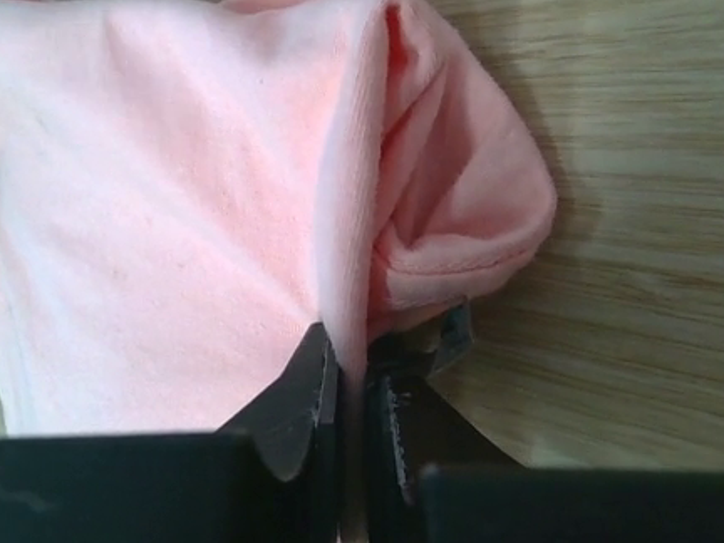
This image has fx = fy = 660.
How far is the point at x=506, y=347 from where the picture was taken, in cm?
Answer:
13.5
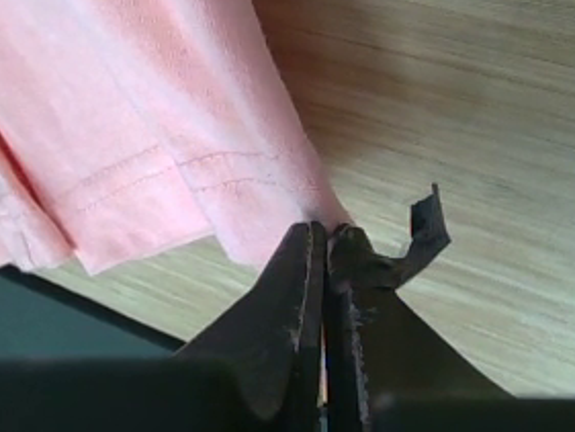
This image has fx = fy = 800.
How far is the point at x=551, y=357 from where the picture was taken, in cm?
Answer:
17.8
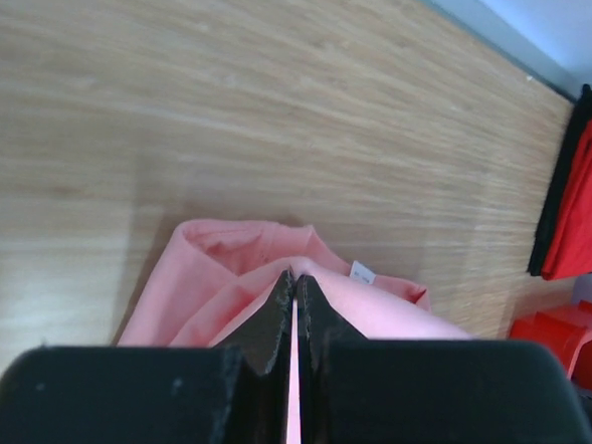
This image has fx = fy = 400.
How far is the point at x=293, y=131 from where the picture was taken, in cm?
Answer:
23.2
